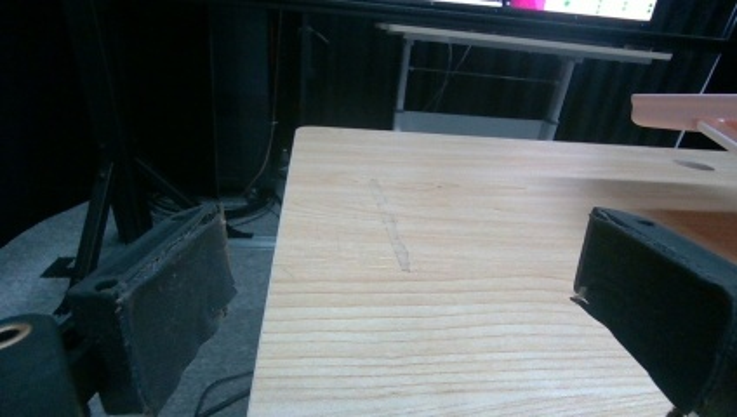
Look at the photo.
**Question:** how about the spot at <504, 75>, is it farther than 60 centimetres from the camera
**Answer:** yes

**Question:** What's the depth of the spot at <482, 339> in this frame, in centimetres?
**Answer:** 18.1 centimetres

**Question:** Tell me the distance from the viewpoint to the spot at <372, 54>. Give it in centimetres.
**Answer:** 113.6 centimetres

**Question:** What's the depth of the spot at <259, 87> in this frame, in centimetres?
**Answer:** 106.5 centimetres

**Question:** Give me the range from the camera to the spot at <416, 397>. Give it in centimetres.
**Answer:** 15.1 centimetres

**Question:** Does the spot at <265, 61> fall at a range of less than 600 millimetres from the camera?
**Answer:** no

